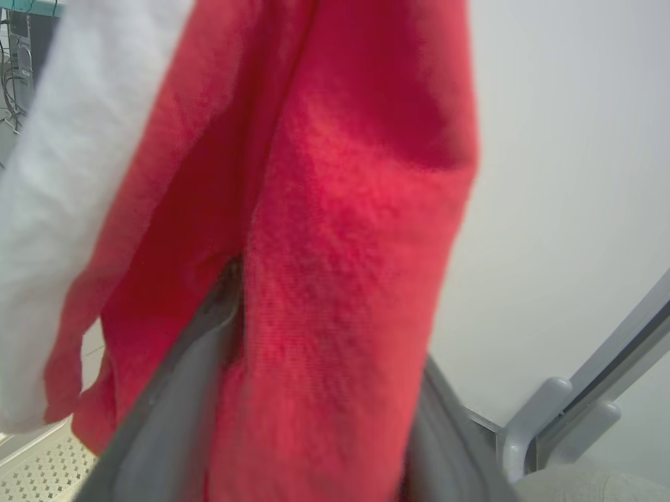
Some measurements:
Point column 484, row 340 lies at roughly 63.7 centimeters from the camera.
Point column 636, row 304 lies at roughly 52.3 centimeters from the camera.
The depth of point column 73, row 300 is 6.4 centimeters.
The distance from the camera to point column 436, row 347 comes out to 67.9 centimeters.
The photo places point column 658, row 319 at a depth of 51.9 centimeters.
